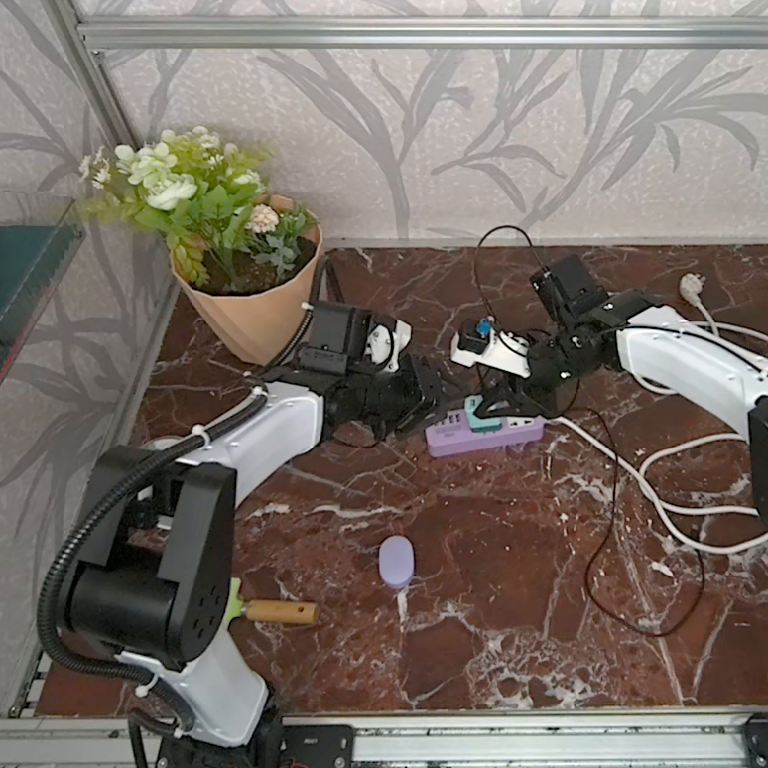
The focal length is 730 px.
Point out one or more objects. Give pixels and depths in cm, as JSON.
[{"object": "artificial white flower plant", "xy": [202, 192], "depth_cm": 88.7}, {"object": "green garden fork wooden handle", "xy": [278, 611], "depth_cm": 83.2}]
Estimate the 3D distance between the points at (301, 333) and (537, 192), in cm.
56.2
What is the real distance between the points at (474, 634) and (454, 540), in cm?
11.4
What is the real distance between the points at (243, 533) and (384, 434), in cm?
23.8
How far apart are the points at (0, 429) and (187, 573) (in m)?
0.538
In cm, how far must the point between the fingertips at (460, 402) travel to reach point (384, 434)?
10.8
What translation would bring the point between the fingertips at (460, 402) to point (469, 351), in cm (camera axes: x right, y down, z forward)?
1.4, -6.8, -8.4
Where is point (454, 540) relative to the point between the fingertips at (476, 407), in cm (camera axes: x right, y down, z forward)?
-2.7, 16.4, -1.1
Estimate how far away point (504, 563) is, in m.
0.890
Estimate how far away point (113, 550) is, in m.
0.475
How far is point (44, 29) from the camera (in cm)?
91.8
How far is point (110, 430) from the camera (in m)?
1.065
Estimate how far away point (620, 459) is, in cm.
96.5
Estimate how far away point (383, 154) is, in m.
1.137
